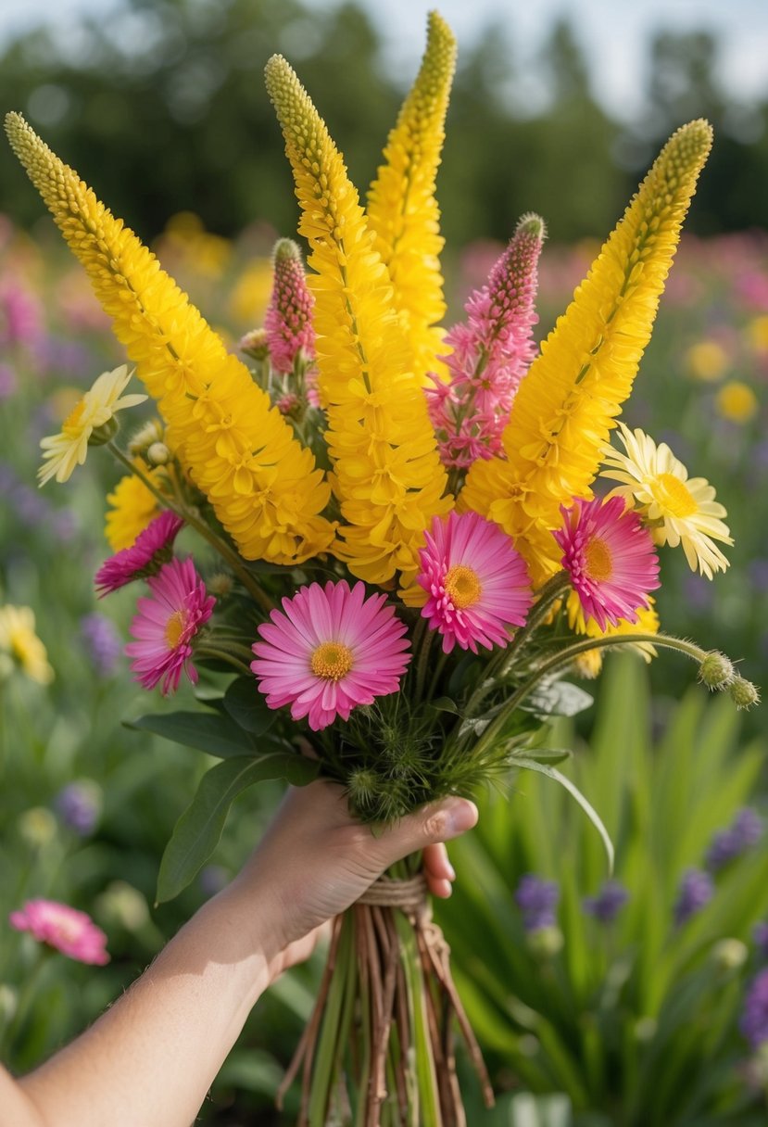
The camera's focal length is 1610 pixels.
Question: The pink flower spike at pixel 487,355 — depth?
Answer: 85.2 cm

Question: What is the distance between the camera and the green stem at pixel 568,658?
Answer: 87.0 cm

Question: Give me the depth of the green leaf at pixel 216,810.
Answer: 87.0 cm

